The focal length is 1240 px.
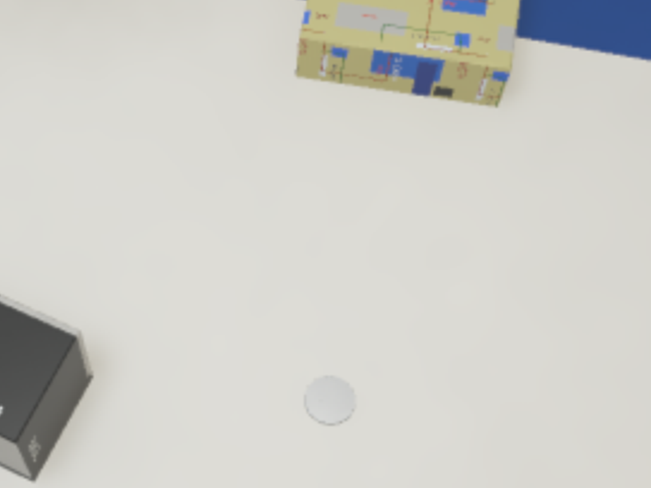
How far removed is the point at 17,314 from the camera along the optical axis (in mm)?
423

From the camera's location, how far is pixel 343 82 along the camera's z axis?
0.53m

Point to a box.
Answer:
(412, 5)

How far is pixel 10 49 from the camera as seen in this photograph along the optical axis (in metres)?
0.53

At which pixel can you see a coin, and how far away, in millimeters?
(329, 400), 464 millimeters

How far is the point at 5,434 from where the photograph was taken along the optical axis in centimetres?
40.3
